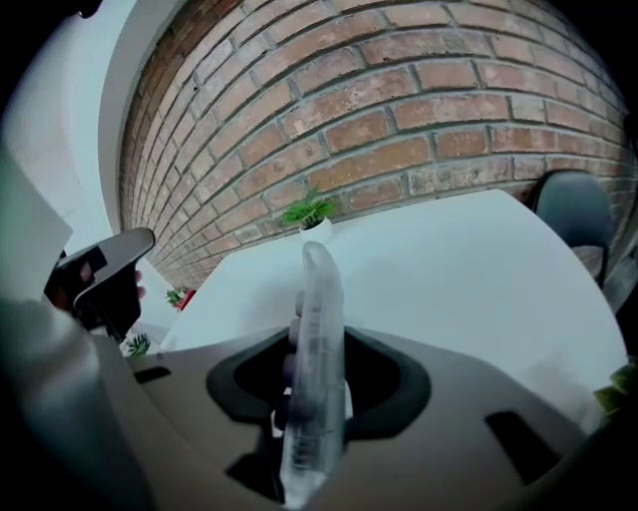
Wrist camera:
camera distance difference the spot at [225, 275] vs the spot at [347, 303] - 20.6 centimetres
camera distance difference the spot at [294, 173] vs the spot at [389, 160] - 5.5 centimetres
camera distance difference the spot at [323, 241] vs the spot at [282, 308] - 6.6 centimetres
